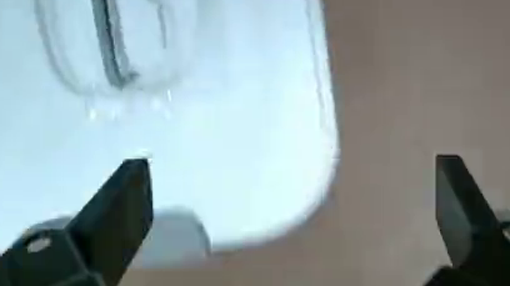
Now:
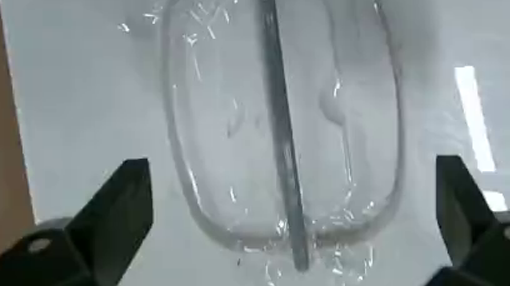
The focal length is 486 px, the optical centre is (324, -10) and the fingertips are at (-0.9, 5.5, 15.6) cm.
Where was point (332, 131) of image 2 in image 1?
[151, 9]
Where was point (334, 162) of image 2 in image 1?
[153, 32]
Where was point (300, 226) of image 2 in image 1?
[130, 79]
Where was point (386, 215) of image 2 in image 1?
[190, 68]
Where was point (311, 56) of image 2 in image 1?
out of view
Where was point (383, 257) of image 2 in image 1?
[186, 99]
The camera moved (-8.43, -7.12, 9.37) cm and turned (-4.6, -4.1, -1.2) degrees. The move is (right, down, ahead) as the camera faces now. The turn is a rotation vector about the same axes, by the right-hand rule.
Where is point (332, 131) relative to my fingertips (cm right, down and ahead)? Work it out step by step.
Match in image 1: (151, 9)
Lens distortion: small
Without the rotation = (151, 9) rotated by (4.6, 4.1, 1.2) degrees = (189, -33)
Shift in y = -33 - 131 = -164 px
Pixels from centre = -33 - (-10) = -23 px
Depth = (focal length * move down - pixels from centre * move ahead) / shift = (486 * (-7.12) - (-23) * 9.37) / (-164) = (-3460.32 - (-215.51)) / (-164) = -3244.81 / (-164) = 19.8 cm
Right of the camera = (x - centre x) * depth / focal length = (332 - 324) * 19.8 / 486 = 0.3 cm
Down from the camera = (y - centre y) * depth / focal length = (131 - (-10)) * 19.8 / 486 = 5.7 cm
From the fingertips = (right, down, depth) - fingertips = (0.3, 5.7, 19.8) - (-0.9, 5.5, 15.6) = (1.2, 0.2, 4.2) cm
Would the fingertips close on that exact spot? no
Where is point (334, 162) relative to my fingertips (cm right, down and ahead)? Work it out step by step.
Match in image 1: (153, 32)
Lens distortion: small
Without the rotation = (153, 32) rotated by (4.6, 4.1, 1.2) degrees = (191, -11)
Shift in y = -11 - 162 = -173 px
Pixels from centre = -11 - (-10) = -1 px
Depth = (focal length * move down - pixels from centre * move ahead) / shift = (486 * (-7.12) - (-1) * 9.37) / (-173) = (-3460.32 - (-9.37)) / (-173) = -3450.95 / (-173) = 19.9 cm
Right of the camera = (x - centre x) * depth / focal length = (334 - 324) * 19.9 / 486 = 0.4 cm
Down from the camera = (y - centre y) * depth / focal length = (162 - (-10)) * 19.9 / 486 = 7.0 cm
From the fingertips = (right, down, depth) - fingertips = (0.4, 7.0, 19.9) - (-0.9, 5.5, 15.6) = (1.3, 1.5, 4.3) cm
Would the fingertips close on that exact spot? no
